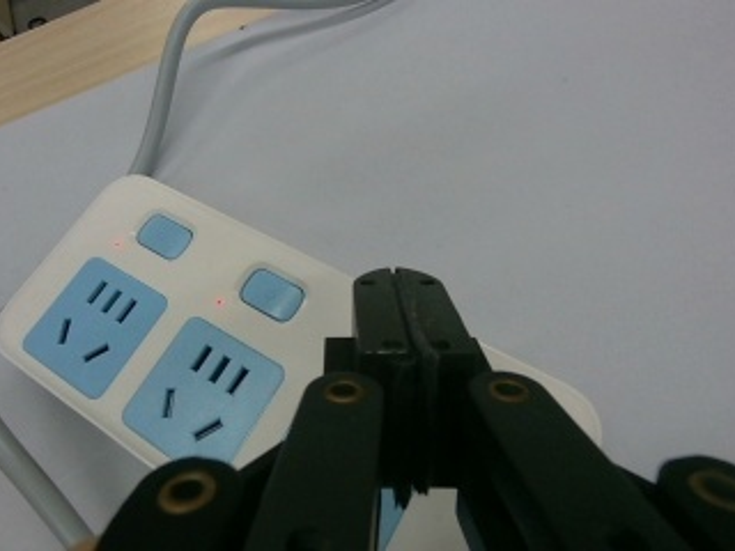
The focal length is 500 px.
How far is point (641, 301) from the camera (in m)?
0.16
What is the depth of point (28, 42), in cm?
28.6
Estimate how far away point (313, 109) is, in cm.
20.8
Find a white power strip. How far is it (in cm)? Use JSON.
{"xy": [97, 315], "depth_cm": 14.6}
